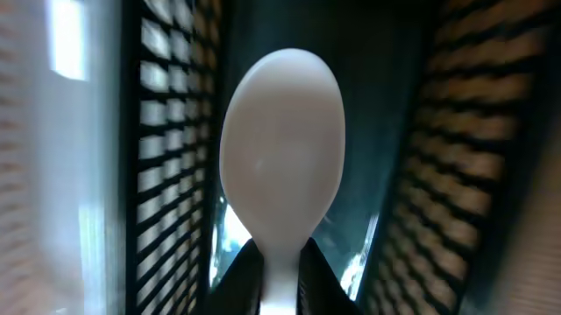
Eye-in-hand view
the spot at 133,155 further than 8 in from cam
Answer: nope
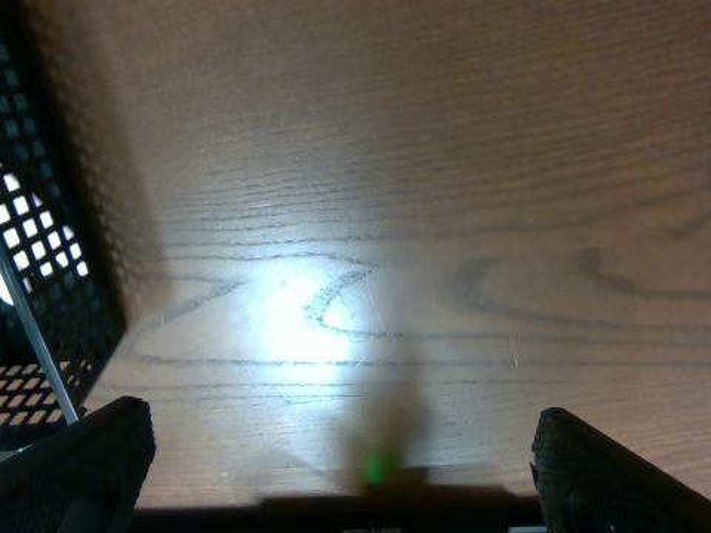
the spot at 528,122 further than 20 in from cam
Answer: nope
